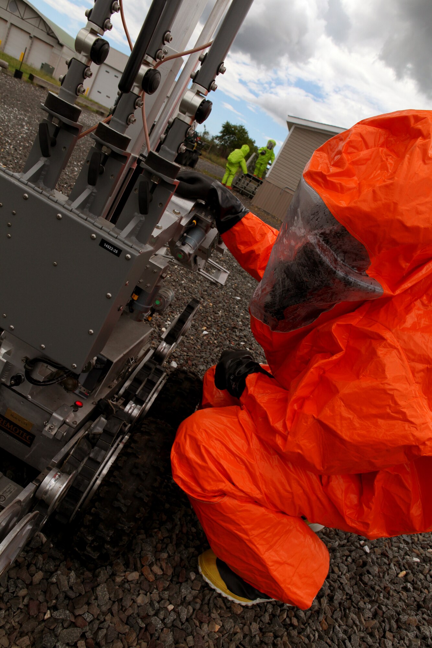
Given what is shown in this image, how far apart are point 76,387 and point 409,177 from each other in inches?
71.4

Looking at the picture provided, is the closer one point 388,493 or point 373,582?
point 388,493

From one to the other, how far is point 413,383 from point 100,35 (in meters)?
1.95

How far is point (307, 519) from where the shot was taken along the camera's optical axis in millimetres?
2201

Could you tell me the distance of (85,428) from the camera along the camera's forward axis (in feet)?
7.28

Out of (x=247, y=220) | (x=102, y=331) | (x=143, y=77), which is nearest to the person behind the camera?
(x=143, y=77)

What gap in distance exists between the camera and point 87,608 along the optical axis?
1984mm

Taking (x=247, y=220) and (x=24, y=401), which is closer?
(x=24, y=401)

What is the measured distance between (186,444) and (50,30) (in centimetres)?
4286

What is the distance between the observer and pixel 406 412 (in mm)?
1612

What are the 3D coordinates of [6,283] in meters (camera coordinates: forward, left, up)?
(1.88, 0.98, 0.19)

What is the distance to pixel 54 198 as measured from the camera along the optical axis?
173cm

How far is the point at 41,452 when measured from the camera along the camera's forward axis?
2.20m

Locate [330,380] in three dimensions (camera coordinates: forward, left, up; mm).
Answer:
(1806, -512, -252)

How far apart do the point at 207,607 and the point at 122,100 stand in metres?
2.65

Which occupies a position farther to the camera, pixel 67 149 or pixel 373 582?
pixel 373 582

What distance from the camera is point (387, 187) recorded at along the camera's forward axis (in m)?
1.51

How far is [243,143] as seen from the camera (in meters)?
39.8

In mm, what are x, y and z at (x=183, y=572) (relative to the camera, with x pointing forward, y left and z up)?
(2398, 191, -1484)

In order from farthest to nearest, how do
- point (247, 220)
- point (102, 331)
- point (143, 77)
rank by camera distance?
point (247, 220)
point (102, 331)
point (143, 77)

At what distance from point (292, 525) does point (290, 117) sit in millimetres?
22612

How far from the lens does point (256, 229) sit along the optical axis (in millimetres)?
2670

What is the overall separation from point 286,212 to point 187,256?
61cm
